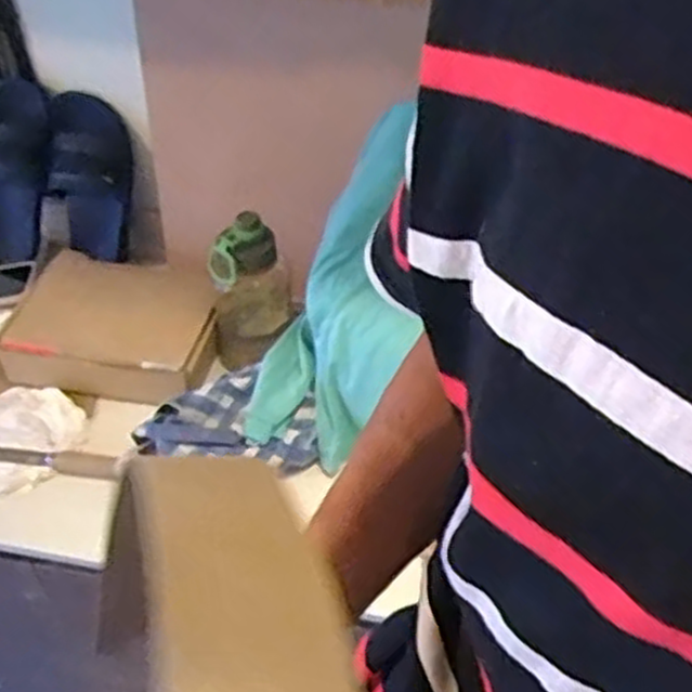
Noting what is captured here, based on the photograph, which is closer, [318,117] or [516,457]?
[516,457]

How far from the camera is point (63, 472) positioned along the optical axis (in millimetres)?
1104

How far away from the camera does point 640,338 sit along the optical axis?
180 millimetres

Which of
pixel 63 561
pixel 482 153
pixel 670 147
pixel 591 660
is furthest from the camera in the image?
pixel 63 561

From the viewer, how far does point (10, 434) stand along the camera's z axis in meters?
1.129

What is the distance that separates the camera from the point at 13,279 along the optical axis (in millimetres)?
1411

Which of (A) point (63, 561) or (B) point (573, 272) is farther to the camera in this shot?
(A) point (63, 561)

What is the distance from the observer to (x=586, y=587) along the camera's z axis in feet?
0.698

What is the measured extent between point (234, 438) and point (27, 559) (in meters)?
0.304

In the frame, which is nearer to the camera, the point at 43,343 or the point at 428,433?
the point at 428,433

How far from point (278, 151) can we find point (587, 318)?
105.4 cm

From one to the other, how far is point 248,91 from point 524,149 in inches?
39.36

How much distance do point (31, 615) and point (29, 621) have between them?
25 mm

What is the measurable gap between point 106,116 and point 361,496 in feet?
3.698

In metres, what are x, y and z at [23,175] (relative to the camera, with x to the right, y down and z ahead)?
(-0.483, -0.254, 1.328)

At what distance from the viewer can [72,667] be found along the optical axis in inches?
52.23

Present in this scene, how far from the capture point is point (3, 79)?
4.243ft

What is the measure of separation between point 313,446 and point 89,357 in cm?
31.4

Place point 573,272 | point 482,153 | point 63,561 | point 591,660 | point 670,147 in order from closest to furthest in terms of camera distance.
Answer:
point 670,147 → point 573,272 → point 482,153 → point 591,660 → point 63,561

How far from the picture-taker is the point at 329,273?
41.33 inches

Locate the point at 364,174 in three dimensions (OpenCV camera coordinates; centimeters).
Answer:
(2.4, -20.9, 105.0)

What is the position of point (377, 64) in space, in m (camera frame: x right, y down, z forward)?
(0.046, -0.394, 1.206)

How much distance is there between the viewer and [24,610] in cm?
122.6
